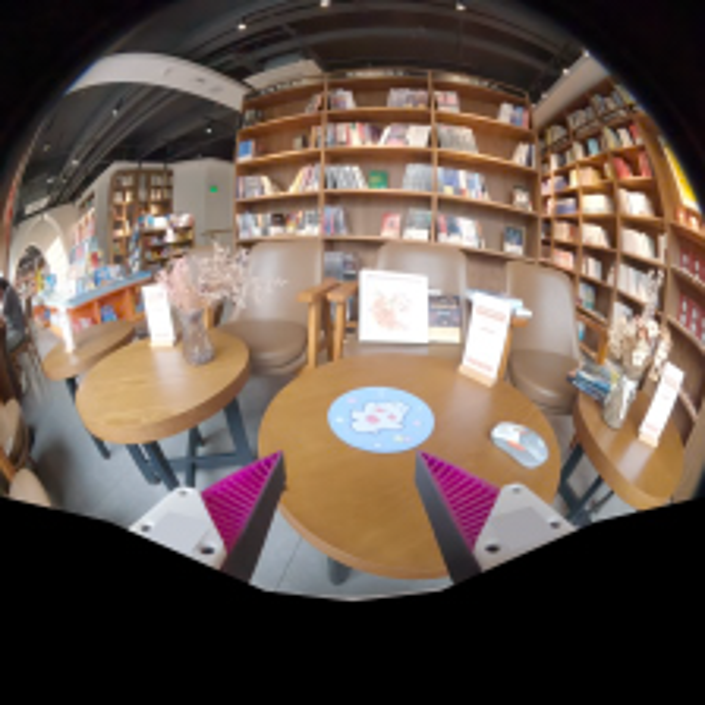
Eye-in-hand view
Which one's nearer, the surface at (218, 445) or the round wooden table @ (316, 473)?
A. the round wooden table @ (316, 473)
B. the surface at (218, 445)
-> A.
Which one's nearer, the white upright sign card @ (394, 306) or the mouse @ (520, 445)?
A. the mouse
B. the white upright sign card
-> A.
Which one's nearer, the surface at (243, 486) or the surface at (338, 187)?
A. the surface at (338, 187)
B. the surface at (243, 486)
-> B.
Which one's nearer, the surface at (423, 158) or the surface at (174, 429)?
A. the surface at (174, 429)
B. the surface at (423, 158)
-> A.
Which one's nearer, the surface at (291, 423) or the surface at (338, 479)?
A. the surface at (291, 423)
B. the surface at (338, 479)
-> B.
Please give distance of the mouse @ (520, 445) from the round wooden table @ (316, 473).
A. 102 mm
B. 230 mm
C. 153 mm
D. 347 mm
-> D.
Could you work out the distance between the surface at (243, 486) and the white upright sign card @ (394, 306)?
A. 629 mm
B. 1054 mm
C. 375 mm
D. 224 mm
-> B.
Distance from the surface at (218, 445) to the surface at (174, 429)?
A. 683 mm
B. 1060 mm
C. 440 mm
-> A.
